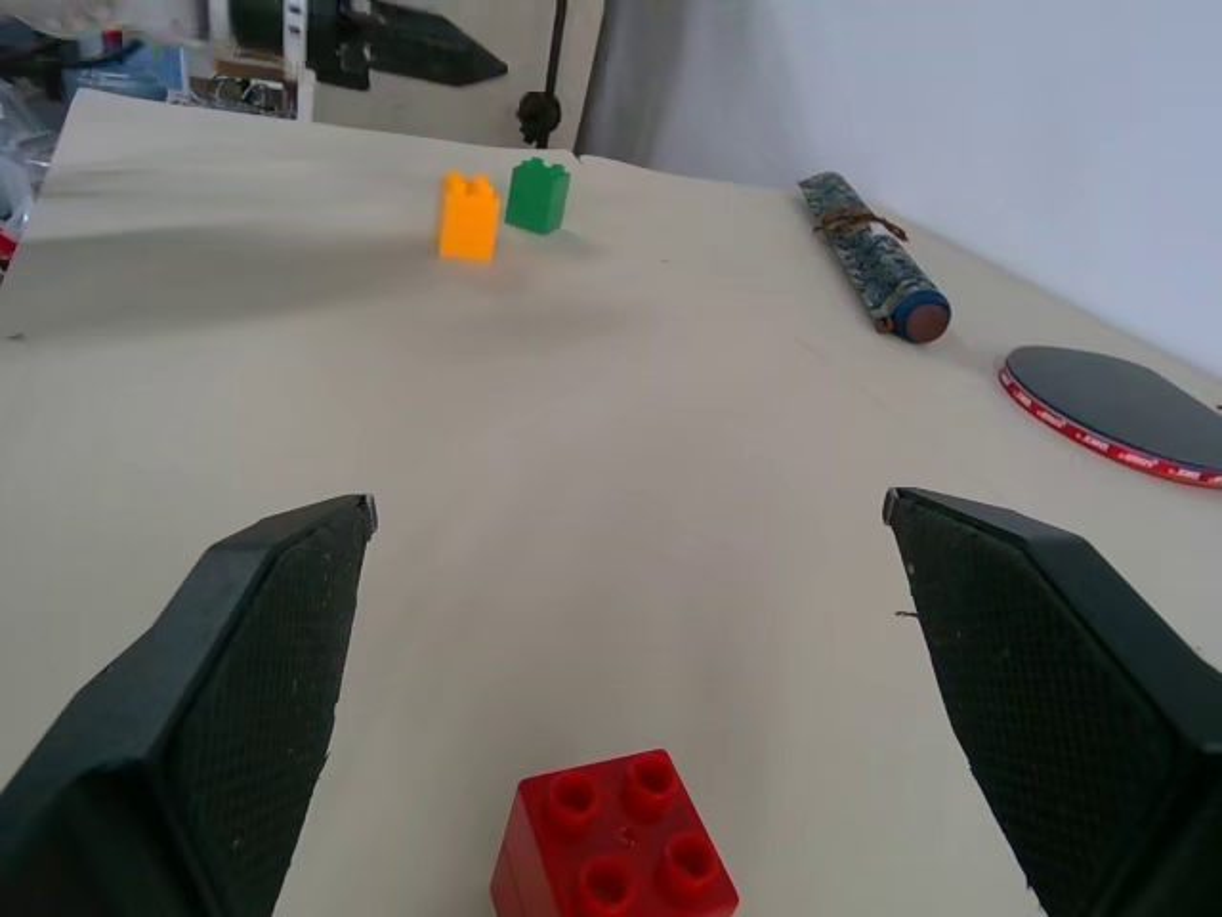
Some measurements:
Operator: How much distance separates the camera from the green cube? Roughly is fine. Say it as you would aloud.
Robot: Four hundred ninety-three millimetres
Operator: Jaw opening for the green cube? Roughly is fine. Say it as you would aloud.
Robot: Thirty-eight millimetres
